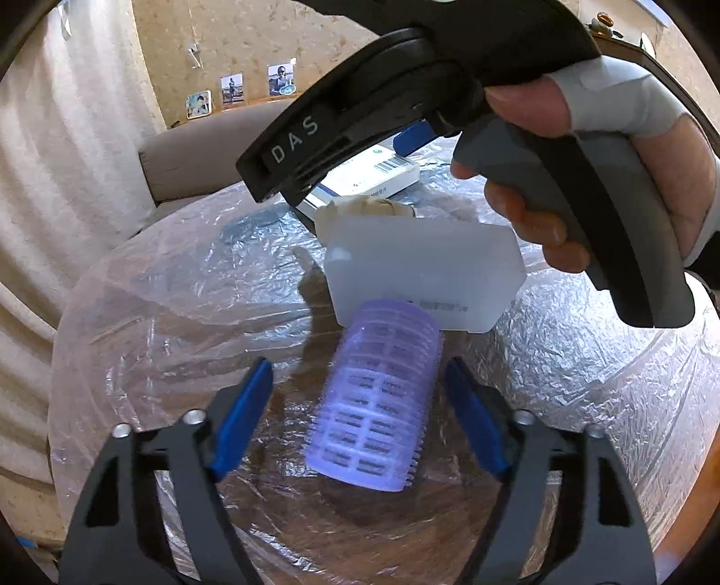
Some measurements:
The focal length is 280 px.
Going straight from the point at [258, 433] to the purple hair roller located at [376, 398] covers 0.06 meters.
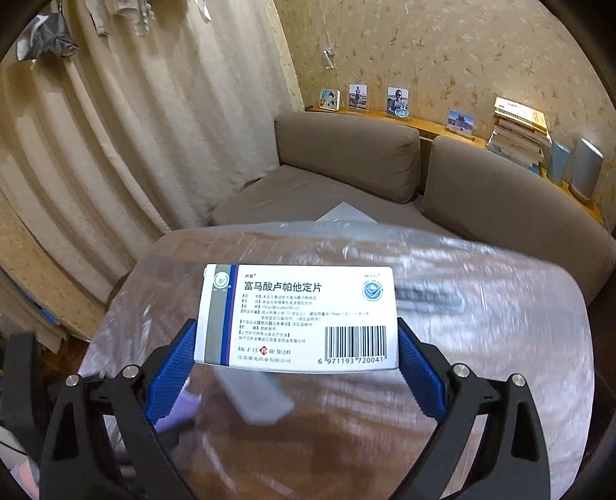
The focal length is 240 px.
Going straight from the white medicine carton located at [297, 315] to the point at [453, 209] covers 0.94 meters.
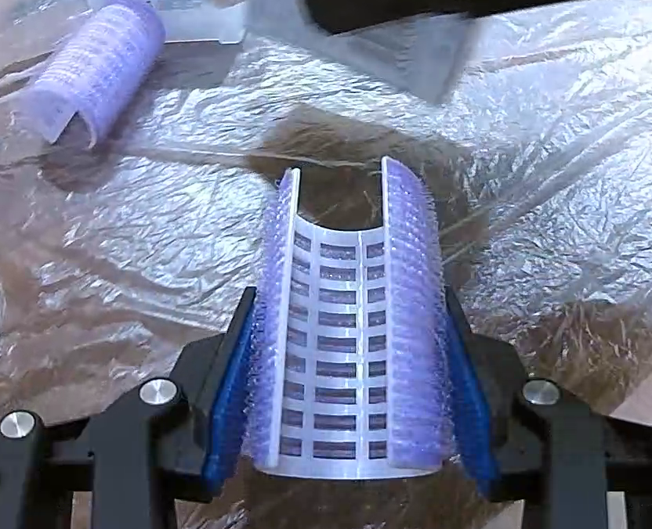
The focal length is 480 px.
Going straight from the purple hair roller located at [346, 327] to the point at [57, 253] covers 0.11 meters.
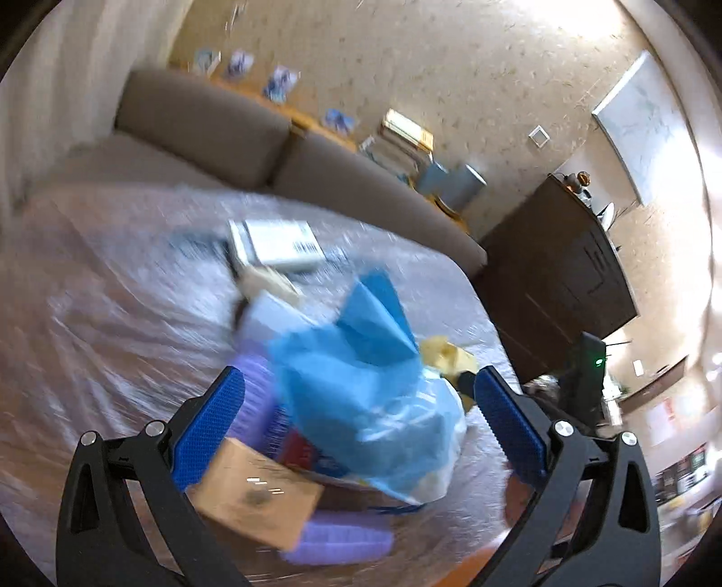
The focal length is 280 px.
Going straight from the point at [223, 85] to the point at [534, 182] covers 1.58 meters.
